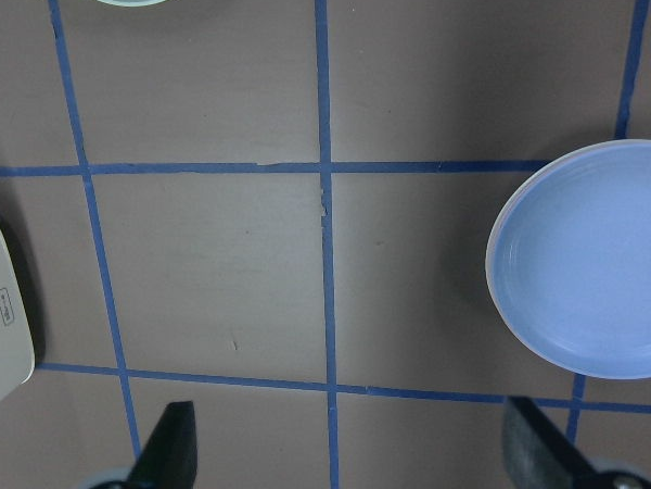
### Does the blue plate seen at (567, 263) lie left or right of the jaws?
Right.

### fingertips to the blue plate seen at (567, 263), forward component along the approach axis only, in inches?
The blue plate seen at (567, 263) is 11.1 in ahead.

